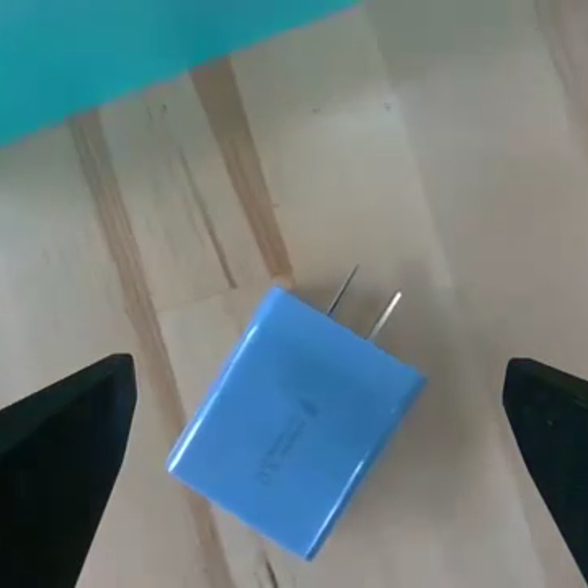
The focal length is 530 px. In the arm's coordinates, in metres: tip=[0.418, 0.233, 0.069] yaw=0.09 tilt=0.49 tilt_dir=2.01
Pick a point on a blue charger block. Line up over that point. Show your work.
Blue charger block: pixel (298, 420)
Spot straight below the gripper: (331, 386)
Error right in the picture ≈ -0.009 m
Error up in the picture ≈ -0.008 m
Picture right, in the arm's axes = (cos(yaw), sin(yaw)) = (cos(0.09), sin(0.09)) = (0.996, 0.090)
Picture up, in the arm's axes = (-sin(yaw), cos(yaw)) = (-0.090, 0.996)
Move = error right * picture right + error up * picture up = -0.009 * (0.996, 0.090) + (-0.008) * (-0.090, 0.996) = (-0.008, -0.009) m
Goal = tip + move = (0.418, 0.233) + (-0.008, -0.009) = (0.410, 0.224) m
Length of the move = sqrt((-0.008)^2 + (-0.009)^2) = 0.012 m
Already lined up (within 0.02 m)? 0.012 < 0.02, so yes
